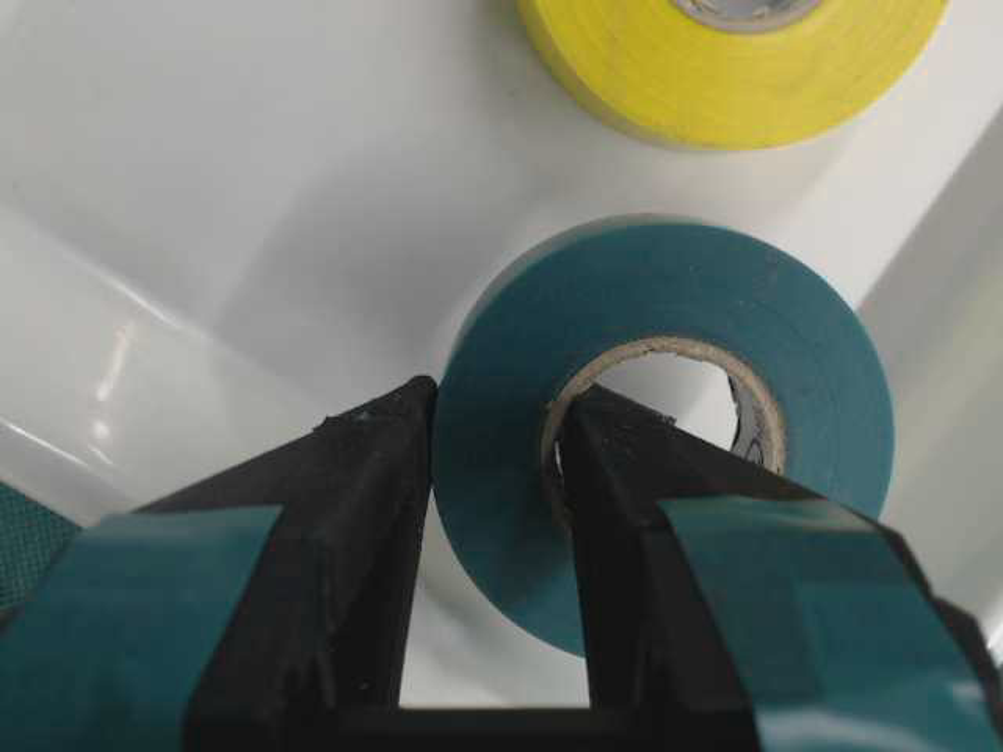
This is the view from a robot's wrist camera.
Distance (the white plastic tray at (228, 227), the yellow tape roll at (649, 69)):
3.1 inches
